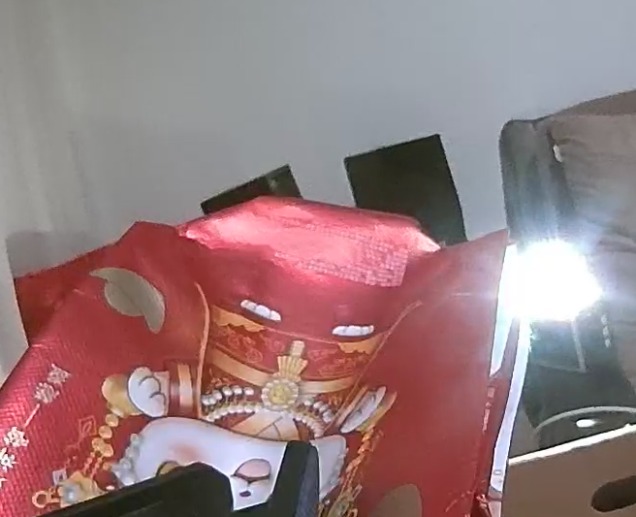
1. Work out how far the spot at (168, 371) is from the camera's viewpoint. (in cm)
~16.4 centimeters.
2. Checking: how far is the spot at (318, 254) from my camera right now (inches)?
~8.6 inches.
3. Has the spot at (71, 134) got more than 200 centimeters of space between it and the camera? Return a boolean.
False
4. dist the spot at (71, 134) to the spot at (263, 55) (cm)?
~51.5 centimeters.
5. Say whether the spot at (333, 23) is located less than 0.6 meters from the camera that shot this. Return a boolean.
False
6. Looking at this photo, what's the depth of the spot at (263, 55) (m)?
~1.273 meters.
